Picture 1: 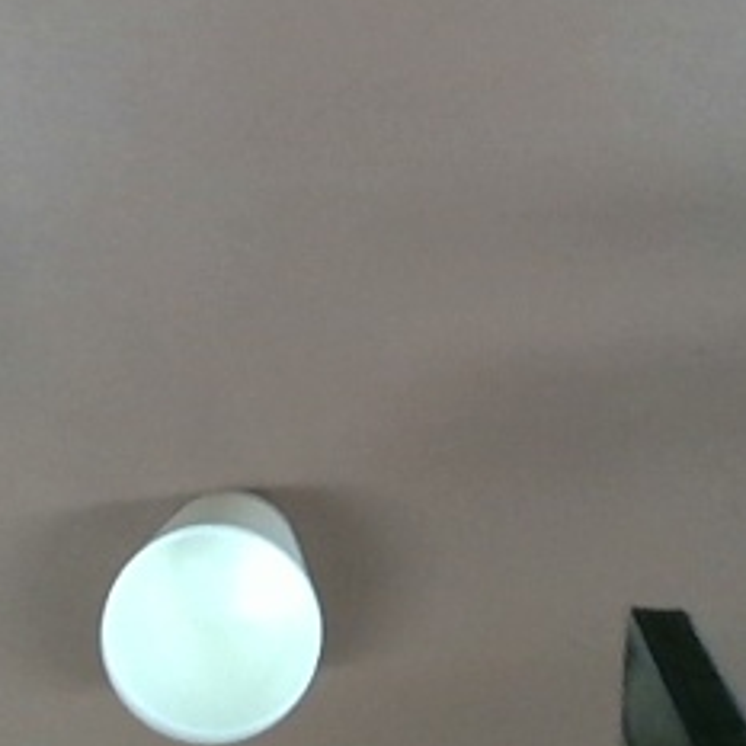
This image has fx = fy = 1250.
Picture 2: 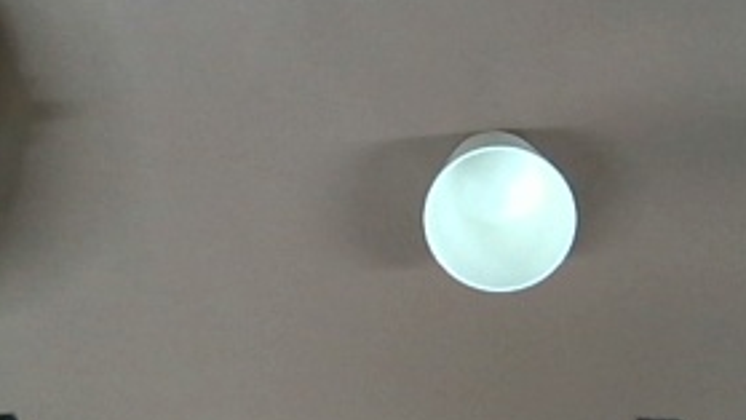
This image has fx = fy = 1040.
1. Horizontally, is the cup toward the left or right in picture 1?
Left.
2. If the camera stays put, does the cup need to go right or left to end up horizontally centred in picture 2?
Left.
